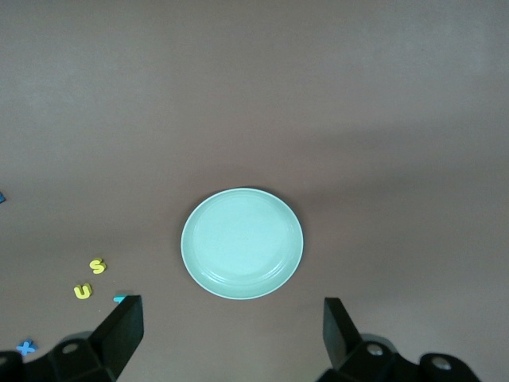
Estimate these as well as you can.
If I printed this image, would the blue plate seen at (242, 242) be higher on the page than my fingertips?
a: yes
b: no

a

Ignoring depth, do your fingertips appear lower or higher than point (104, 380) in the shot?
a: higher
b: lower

a

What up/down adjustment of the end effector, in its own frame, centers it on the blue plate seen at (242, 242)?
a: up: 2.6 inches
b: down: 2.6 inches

b

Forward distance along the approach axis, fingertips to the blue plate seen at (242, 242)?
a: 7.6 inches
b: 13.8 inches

b

